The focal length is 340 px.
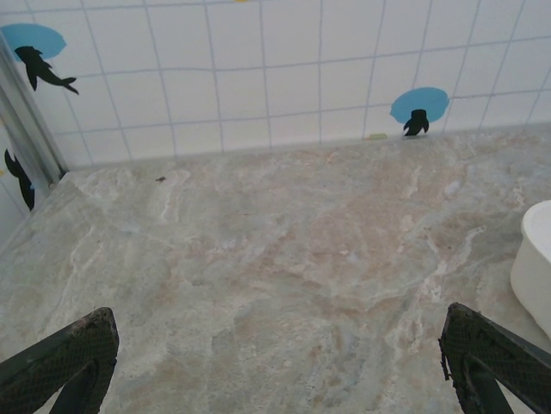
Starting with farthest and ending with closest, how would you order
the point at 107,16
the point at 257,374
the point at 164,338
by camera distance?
the point at 107,16 → the point at 164,338 → the point at 257,374

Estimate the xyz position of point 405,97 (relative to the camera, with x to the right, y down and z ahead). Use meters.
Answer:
(0.199, -0.167, 0.509)

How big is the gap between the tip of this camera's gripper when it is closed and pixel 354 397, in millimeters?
167

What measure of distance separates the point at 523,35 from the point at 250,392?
0.567 meters

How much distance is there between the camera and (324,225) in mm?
361

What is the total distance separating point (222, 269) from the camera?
0.321 m

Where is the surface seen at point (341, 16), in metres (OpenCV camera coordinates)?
(0.087, -0.248, 0.433)

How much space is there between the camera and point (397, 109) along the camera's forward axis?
20.44 inches

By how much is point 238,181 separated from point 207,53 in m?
0.177

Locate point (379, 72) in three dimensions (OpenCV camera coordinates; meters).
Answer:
(0.151, -0.195, 0.483)

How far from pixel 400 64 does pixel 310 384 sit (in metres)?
0.437

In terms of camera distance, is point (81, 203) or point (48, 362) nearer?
point (48, 362)

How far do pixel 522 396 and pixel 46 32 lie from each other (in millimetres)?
546

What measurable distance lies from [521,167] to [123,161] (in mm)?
564

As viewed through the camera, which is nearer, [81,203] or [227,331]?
[227,331]

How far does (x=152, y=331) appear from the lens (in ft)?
0.897

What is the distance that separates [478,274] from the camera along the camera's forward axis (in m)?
0.296

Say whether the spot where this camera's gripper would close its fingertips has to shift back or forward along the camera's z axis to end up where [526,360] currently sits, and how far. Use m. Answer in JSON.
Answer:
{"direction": "back", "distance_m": 0.031}

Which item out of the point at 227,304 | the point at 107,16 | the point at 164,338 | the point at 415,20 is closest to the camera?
the point at 164,338

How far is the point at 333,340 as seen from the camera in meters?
0.257

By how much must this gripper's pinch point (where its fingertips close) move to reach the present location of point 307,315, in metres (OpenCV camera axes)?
(0.026, 0.054, 0.181)

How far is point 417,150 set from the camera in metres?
0.470

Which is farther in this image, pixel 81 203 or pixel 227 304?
pixel 81 203

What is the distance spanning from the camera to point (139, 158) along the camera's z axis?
53.4 centimetres

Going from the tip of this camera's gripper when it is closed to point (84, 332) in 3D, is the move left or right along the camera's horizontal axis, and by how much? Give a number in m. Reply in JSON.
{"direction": "left", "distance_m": 0.047}

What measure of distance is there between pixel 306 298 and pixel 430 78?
394 millimetres

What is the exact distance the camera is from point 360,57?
467 millimetres
